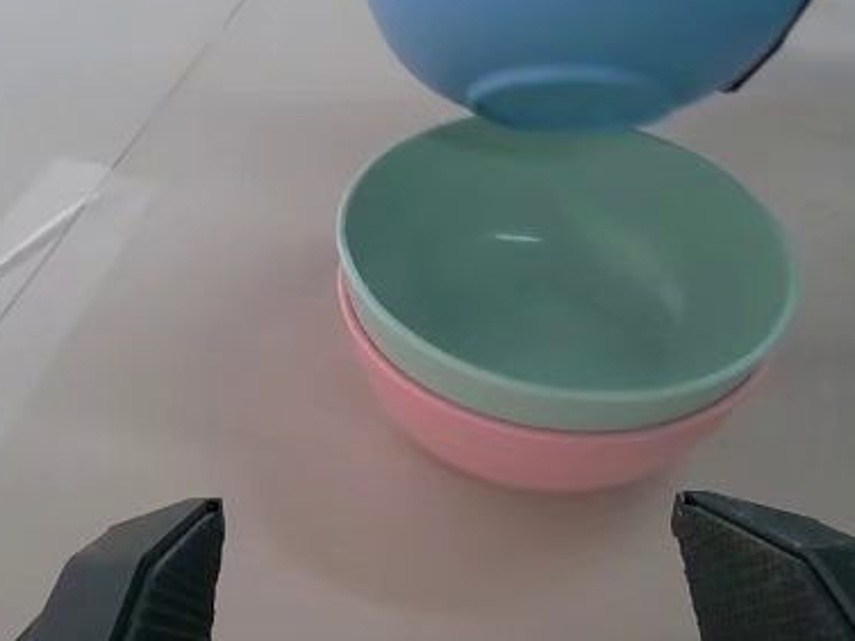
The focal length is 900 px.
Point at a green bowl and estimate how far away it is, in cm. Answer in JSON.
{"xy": [558, 282], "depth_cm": 32.4}
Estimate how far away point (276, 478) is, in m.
0.29
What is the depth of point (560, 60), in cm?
23.5
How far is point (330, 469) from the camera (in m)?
0.29
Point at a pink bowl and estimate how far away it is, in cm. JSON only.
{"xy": [517, 455], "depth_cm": 23.9}
